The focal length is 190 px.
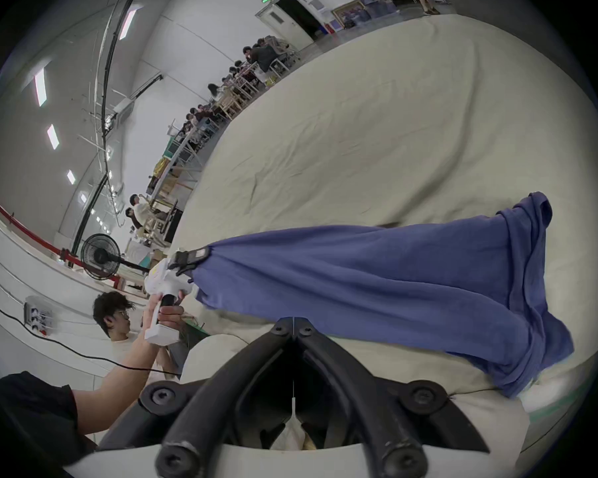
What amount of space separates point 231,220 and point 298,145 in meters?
0.282

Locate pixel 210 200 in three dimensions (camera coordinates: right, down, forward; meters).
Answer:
(-0.382, -0.165, 0.744)

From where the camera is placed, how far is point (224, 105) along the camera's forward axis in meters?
4.105

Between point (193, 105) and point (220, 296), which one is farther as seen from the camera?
point (193, 105)

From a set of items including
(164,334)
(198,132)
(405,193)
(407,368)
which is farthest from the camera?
(198,132)

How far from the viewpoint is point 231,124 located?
52.19 inches

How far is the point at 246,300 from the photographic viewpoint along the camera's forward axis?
0.293 meters

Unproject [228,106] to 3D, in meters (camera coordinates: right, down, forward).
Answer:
(-1.922, -3.694, 4.167)

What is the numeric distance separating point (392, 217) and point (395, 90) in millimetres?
329

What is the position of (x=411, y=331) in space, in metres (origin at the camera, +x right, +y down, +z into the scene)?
(0.122, 0.099, 0.166)

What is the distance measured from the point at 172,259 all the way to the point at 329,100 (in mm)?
605

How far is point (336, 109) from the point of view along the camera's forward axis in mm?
411

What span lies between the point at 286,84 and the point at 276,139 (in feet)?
2.100

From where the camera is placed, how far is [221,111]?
470.2 centimetres

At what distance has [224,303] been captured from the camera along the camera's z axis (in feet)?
1.028

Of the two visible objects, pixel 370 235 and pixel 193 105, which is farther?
pixel 193 105

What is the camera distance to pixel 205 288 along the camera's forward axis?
1.121ft

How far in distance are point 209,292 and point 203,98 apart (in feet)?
30.775

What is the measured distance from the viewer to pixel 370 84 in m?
0.366

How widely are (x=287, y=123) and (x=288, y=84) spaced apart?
0.552 metres

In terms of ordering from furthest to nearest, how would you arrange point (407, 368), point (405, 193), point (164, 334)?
point (164, 334)
point (405, 193)
point (407, 368)

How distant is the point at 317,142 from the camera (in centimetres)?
40.4

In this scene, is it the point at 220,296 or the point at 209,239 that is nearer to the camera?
the point at 220,296
